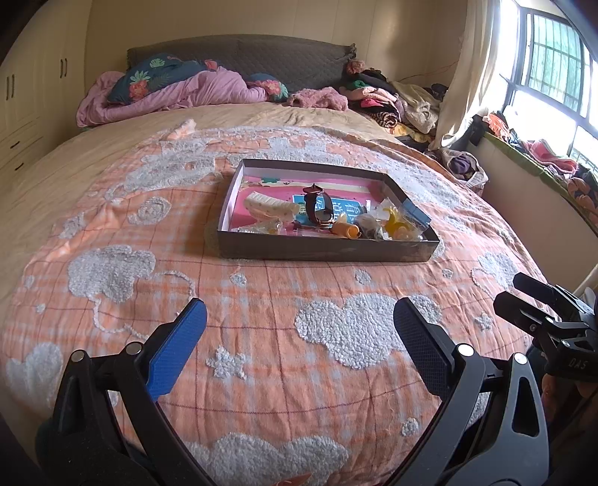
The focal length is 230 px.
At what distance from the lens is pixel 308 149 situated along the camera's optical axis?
2.033ft

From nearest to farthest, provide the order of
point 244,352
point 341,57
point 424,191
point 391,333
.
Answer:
point 244,352
point 391,333
point 424,191
point 341,57

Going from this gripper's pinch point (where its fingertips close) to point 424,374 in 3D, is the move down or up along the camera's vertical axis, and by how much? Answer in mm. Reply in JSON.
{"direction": "down", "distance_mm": 19}

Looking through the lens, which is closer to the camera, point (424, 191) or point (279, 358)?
point (279, 358)

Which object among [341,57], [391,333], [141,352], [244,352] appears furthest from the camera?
[341,57]

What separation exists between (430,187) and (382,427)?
22.99 inches

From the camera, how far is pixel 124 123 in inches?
35.40

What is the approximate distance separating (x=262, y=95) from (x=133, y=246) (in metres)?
1.429

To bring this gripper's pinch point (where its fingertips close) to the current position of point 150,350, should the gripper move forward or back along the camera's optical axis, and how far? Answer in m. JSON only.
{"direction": "back", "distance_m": 0.069}

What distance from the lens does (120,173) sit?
0.411m

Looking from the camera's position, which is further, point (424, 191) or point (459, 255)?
point (424, 191)

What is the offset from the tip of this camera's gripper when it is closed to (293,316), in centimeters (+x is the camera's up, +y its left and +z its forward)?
(-4.2, 0.5, 9.0)

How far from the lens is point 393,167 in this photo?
0.619 meters

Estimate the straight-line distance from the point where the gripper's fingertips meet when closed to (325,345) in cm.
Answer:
10.2

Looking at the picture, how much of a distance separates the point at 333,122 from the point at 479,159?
1.420m

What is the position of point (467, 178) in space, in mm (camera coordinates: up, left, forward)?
(420, -1181, 1259)

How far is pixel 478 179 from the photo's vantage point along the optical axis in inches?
47.40

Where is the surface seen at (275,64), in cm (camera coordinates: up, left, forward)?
(150.3, 19.5, 156.6)

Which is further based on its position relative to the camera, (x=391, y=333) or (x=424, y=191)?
(x=424, y=191)

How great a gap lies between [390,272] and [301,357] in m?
0.164

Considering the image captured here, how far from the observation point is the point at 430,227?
1.031 feet

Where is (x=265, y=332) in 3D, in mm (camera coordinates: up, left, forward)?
(-89, 31, 204)

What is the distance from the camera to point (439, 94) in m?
1.505

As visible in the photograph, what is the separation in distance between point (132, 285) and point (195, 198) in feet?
0.609

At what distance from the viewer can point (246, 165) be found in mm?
424

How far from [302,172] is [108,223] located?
37.3 centimetres

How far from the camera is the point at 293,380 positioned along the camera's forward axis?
17.3 cm
